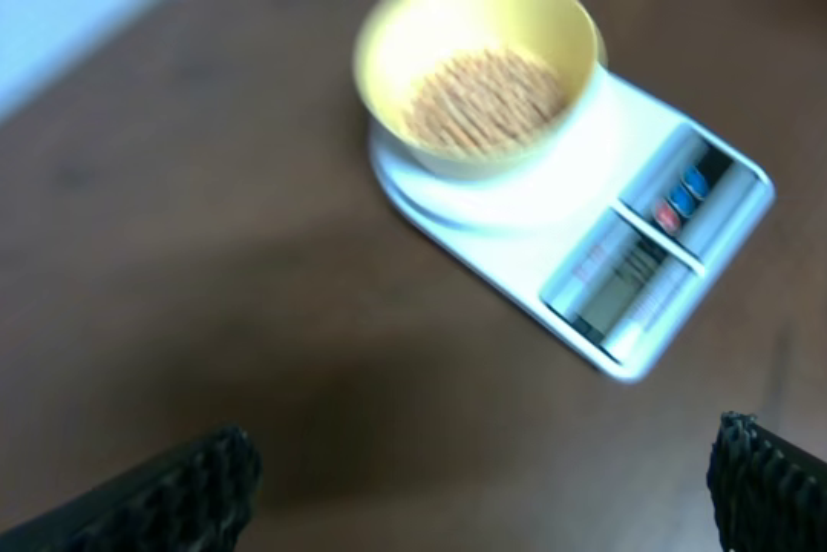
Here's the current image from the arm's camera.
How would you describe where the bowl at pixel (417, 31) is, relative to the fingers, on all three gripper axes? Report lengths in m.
0.038 m left, 0.074 m up, 0.230 m forward.
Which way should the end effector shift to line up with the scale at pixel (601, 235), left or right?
Right.
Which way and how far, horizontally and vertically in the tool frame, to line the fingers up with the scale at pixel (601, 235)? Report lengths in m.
0.062 m right, 0.026 m down.
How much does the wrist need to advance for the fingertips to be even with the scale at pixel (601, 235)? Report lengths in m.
0.180 m.
